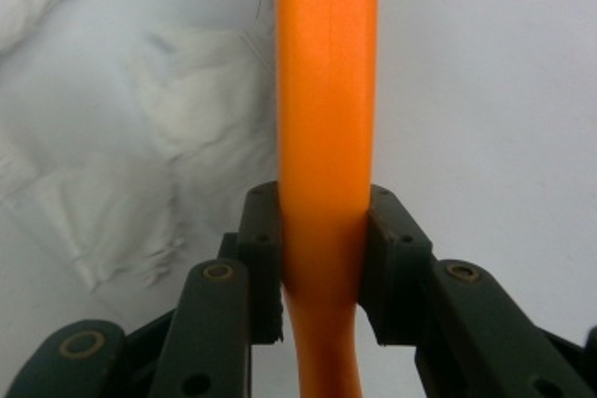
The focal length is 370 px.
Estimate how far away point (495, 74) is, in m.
0.161
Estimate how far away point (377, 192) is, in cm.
10.5
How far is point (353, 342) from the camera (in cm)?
10.0
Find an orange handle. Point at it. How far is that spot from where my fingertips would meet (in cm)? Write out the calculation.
Where the fingertips would meet: pixel (313, 214), depth ≈ 11.2 cm
Orange handle: pixel (326, 16), depth ≈ 7.8 cm
Ahead = object depth - fingertip depth = 7.8 - 11.2 = -3.4 cm
Right of the fingertips ≈ 0.0 cm
Down from the fingertips ≈ -4.4 cm
Straight-line distance = sqrt(ahead^2 + right^2 + down^2) = sqrt((-3.4)^2 + 0.0^2 + (-4.4)^2) = 5.6 cm
